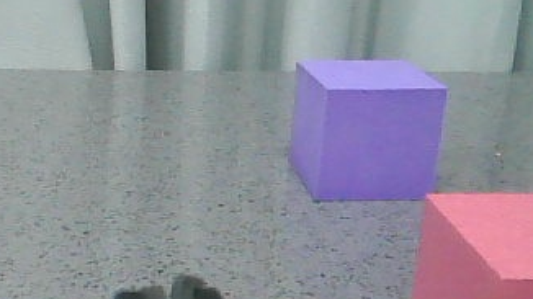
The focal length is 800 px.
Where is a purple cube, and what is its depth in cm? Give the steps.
Pixel: (368, 115)
Endpoints: (293, 130), (440, 130)
Apparent size = 440 - 293 = 147 px
Actual size ≈ 7.9 cm
Depth = focal length * actual size / apparent size = 800 * 7.9 / 147 = 43.0 cm
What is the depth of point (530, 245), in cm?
23.5
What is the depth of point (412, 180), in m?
0.408
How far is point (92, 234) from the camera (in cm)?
36.8
